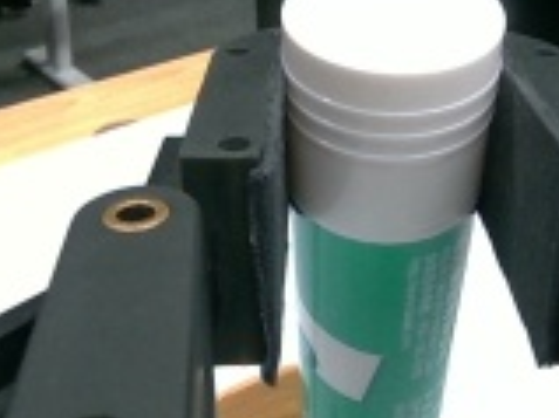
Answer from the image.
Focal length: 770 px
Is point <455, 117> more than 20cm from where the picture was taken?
No.
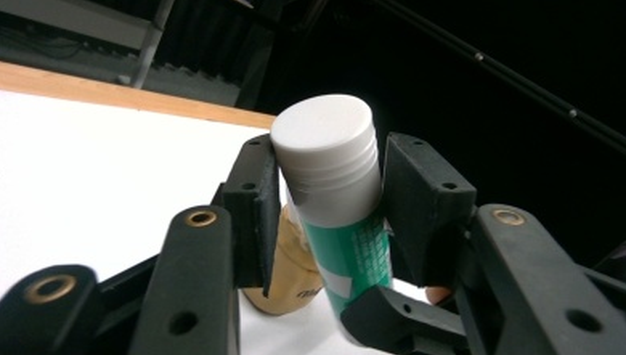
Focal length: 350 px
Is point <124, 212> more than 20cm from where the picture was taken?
Yes.
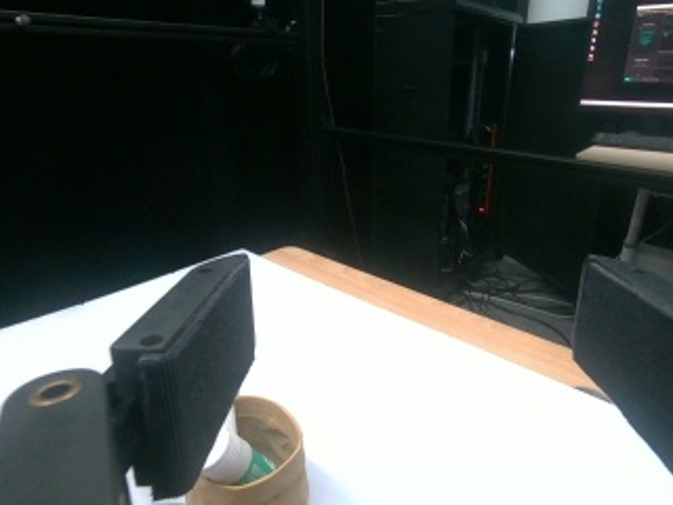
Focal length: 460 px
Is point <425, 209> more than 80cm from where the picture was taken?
Yes.
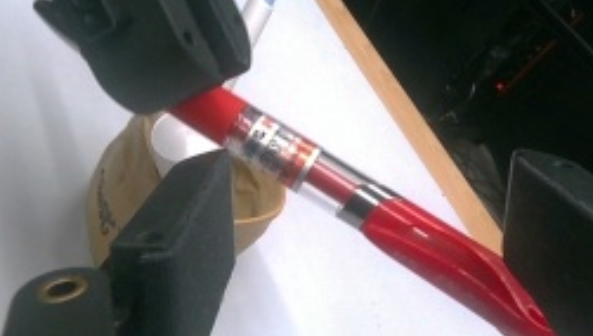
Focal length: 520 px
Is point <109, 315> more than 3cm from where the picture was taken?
Yes.
